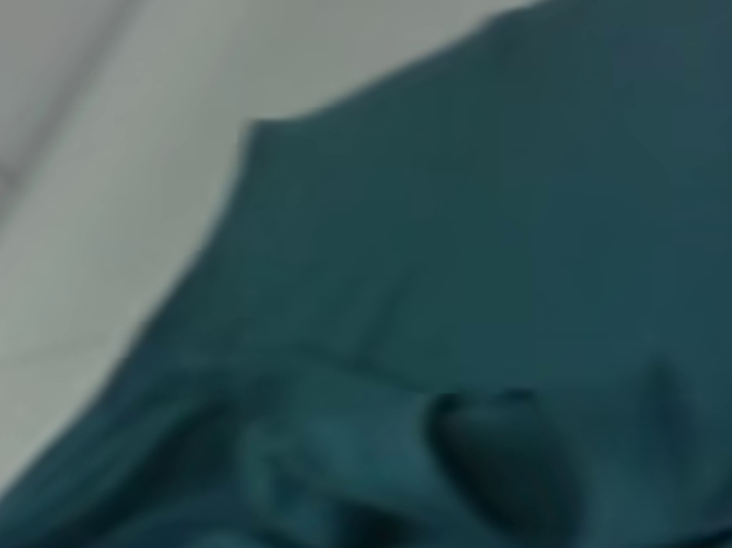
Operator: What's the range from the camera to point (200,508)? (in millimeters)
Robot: 583 mm
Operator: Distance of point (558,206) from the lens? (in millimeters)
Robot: 563 mm
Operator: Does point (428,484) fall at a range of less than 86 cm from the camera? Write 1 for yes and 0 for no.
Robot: 1
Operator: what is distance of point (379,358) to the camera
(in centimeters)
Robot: 57.7 cm
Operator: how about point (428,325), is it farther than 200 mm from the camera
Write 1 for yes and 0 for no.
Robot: 1
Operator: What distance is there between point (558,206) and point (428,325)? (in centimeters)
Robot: 7.2 cm
